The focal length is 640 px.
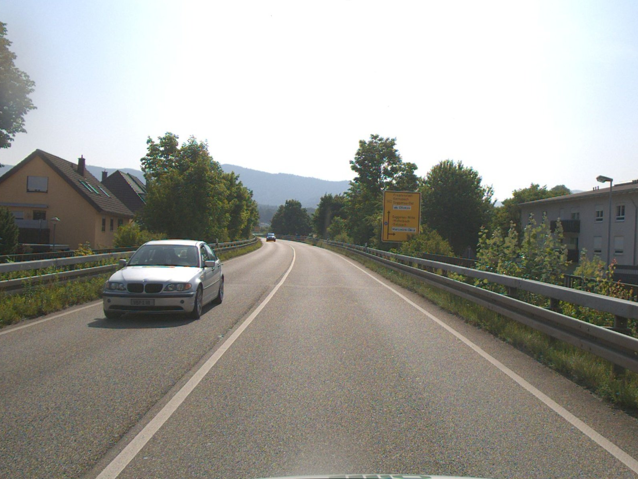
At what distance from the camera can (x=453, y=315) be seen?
13.0 m

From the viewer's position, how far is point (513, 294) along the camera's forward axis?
10782 millimetres

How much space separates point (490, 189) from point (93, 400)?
68.8 meters

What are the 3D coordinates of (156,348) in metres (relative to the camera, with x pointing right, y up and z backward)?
(-2.23, -1.43, -8.94)

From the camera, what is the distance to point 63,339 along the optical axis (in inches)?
384

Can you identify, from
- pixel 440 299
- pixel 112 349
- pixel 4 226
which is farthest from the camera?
pixel 4 226

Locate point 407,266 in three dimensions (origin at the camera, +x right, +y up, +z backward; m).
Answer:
(2.92, -0.83, -21.17)

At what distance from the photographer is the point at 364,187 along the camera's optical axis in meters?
59.2

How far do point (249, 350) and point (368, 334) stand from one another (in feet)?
7.51

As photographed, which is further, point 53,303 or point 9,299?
point 53,303

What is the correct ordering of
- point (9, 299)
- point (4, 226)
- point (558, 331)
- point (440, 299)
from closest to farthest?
point (558, 331) < point (9, 299) < point (440, 299) < point (4, 226)

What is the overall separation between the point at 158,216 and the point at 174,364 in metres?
29.2

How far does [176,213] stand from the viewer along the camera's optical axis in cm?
3564

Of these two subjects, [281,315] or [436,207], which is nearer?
[281,315]

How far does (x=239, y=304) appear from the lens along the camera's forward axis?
14869 mm

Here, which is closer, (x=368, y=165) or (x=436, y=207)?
(x=368, y=165)

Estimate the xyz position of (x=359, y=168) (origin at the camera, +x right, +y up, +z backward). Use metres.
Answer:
(3.70, 6.14, -58.22)

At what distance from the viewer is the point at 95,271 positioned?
16378 millimetres

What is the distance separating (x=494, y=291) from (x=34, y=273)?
933 centimetres

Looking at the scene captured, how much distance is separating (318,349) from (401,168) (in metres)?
52.3

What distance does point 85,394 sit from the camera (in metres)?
6.32

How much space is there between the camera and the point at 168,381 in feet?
22.6

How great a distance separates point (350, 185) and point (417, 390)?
60.9 meters
